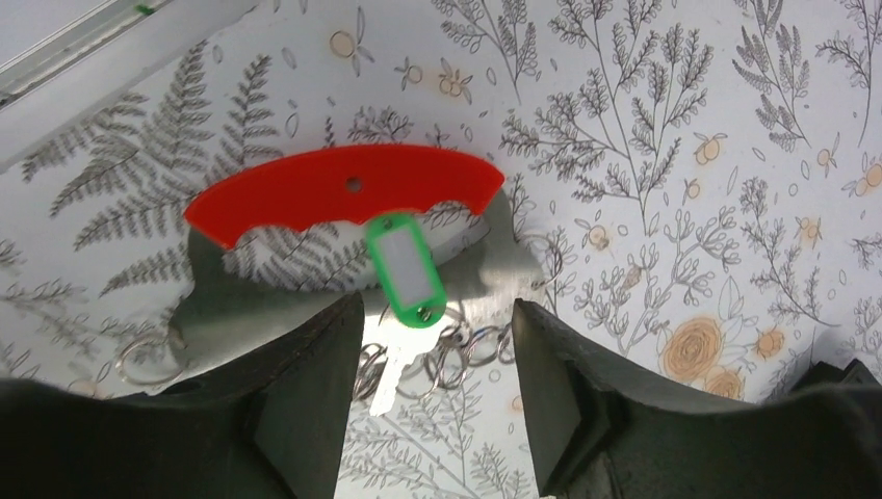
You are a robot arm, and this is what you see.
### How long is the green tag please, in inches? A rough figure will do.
Around 2 inches

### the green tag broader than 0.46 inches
Yes

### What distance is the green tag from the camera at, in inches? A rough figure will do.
Around 7 inches

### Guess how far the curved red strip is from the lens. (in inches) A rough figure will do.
Around 6 inches

